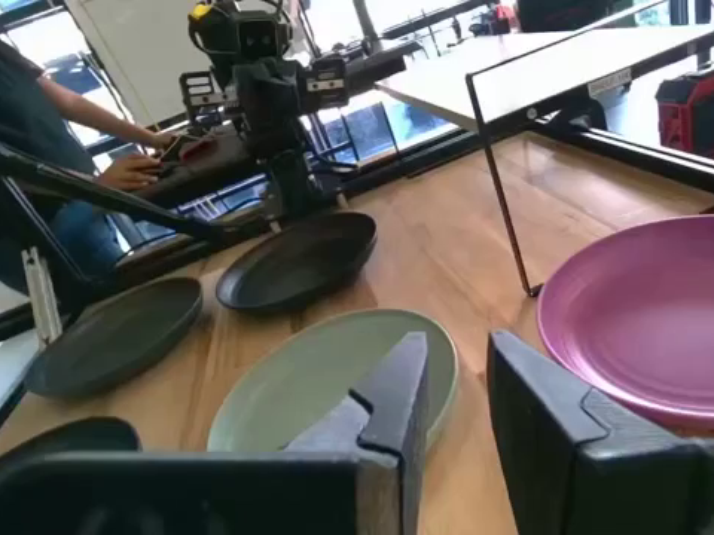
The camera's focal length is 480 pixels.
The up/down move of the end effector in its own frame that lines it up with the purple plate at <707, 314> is 8.3 cm down.
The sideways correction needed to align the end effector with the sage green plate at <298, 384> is 10.2 cm left.
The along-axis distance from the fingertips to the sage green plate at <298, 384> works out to 23.8 cm.
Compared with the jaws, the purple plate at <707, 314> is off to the right.
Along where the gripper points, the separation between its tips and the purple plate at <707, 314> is 19.0 cm.
